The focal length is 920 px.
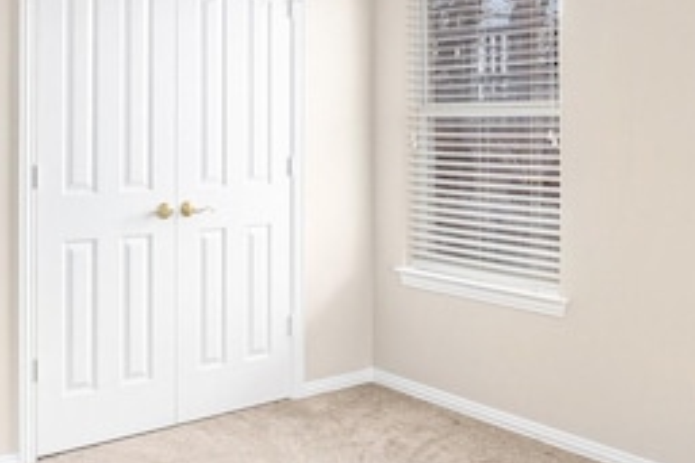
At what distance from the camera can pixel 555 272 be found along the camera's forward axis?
395 cm

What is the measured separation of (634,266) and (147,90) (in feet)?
6.60

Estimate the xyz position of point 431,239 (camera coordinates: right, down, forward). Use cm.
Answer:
(38, 3, 444)

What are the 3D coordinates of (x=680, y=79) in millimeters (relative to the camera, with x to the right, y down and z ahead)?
(1179, -552, 3381)

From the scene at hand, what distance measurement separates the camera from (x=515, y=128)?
13.2ft

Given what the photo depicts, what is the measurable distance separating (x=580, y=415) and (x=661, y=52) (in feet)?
4.72

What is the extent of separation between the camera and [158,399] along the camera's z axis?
3.89 m

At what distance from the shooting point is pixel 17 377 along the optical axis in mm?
3436

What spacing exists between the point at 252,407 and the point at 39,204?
1412 millimetres

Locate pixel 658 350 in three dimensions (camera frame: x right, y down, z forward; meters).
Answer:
(1.12, 0.41, 3.56)

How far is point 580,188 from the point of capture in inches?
148

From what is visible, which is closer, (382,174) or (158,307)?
(158,307)

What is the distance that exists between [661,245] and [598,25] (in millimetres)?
857

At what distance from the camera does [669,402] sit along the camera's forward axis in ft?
11.6

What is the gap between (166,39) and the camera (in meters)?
3.72

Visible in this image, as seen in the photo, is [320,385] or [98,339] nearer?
[98,339]

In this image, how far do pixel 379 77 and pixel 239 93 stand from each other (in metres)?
0.82

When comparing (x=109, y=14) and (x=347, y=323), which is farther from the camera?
(x=347, y=323)

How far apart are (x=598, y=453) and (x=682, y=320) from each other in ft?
2.10

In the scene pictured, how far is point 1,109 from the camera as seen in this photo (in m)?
3.27

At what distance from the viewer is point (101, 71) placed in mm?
3538
